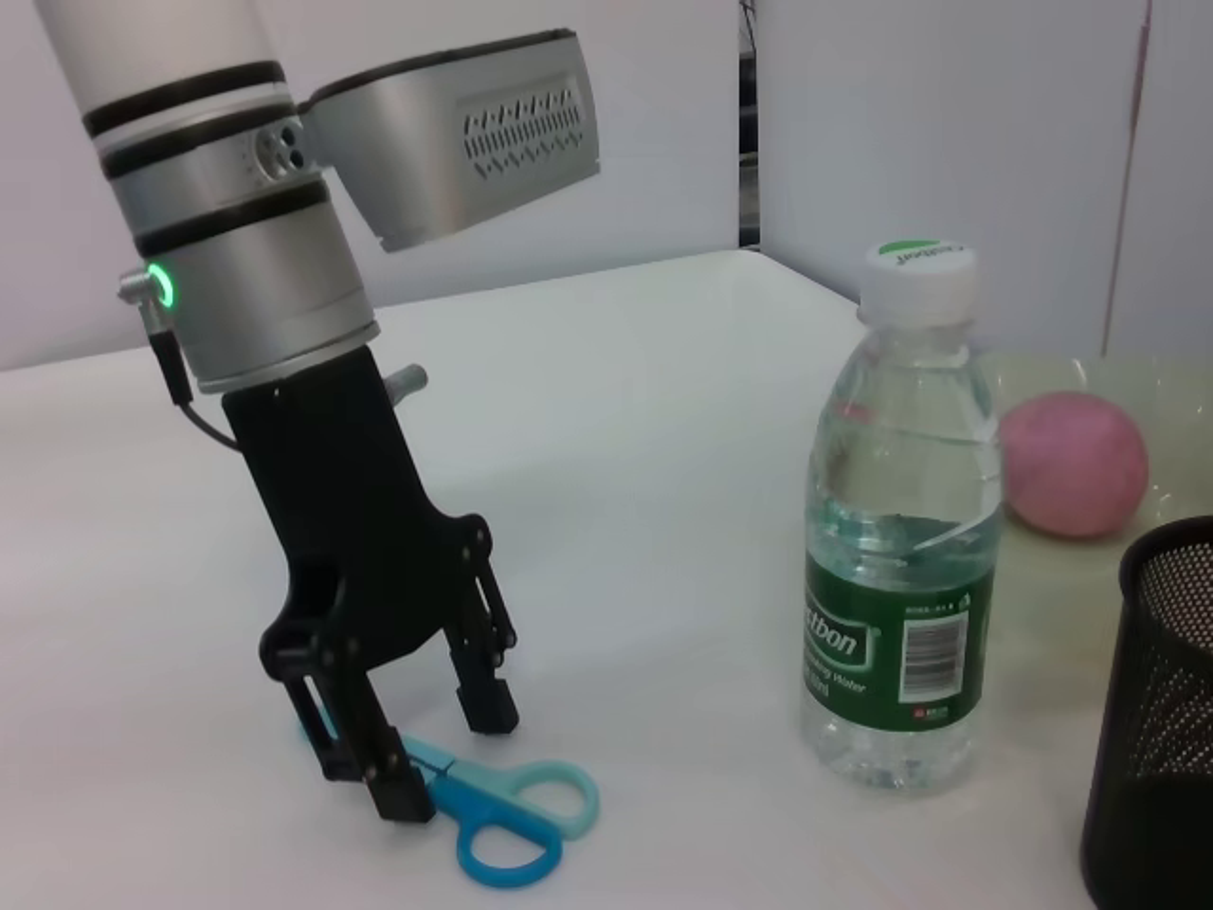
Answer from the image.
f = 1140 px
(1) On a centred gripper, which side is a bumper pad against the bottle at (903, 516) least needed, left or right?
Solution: left
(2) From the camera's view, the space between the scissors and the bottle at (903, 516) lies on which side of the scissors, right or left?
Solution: right
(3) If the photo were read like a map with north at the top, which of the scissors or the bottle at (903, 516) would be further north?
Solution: the bottle
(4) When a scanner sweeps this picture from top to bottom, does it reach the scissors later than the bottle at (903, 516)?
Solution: yes
